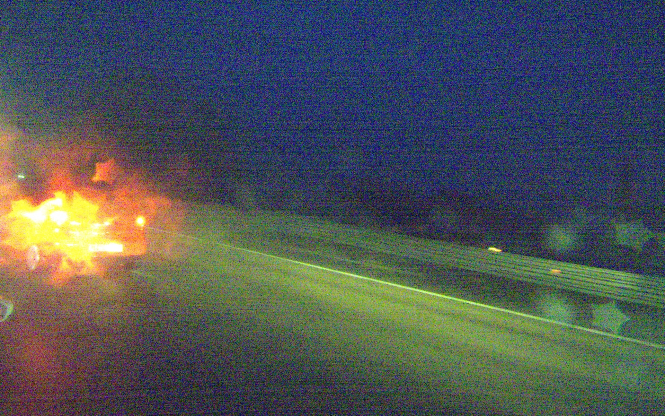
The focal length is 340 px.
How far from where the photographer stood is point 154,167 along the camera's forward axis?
38.9 m

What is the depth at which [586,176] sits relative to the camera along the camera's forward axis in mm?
1537

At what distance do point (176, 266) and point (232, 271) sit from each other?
2.74 m

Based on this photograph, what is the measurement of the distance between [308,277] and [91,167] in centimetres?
3546

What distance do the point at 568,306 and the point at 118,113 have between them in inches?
1458

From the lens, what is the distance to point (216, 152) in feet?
121

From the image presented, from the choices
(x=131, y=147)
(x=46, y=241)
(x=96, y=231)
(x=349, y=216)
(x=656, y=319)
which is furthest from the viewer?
(x=131, y=147)

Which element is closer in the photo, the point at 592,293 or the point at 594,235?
the point at 592,293

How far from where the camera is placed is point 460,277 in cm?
1149

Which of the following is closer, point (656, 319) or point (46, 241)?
point (46, 241)

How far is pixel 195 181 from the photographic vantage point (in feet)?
124

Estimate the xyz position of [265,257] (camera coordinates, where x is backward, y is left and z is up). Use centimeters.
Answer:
(-1149, 230, -130)

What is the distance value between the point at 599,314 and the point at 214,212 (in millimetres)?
16010

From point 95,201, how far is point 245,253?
6916mm

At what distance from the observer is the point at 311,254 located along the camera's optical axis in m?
13.8

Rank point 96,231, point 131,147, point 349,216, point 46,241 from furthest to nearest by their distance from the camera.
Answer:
point 131,147 > point 349,216 > point 46,241 > point 96,231

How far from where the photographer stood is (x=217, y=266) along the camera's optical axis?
851 cm

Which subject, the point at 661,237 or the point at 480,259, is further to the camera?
the point at 661,237

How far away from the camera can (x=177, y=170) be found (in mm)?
32757

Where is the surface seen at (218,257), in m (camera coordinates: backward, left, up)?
(-9.92, 3.36, -1.10)

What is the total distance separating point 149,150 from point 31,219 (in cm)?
3213

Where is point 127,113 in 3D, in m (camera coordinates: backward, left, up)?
(-31.82, 19.21, 9.33)

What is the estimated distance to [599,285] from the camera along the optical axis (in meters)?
9.33
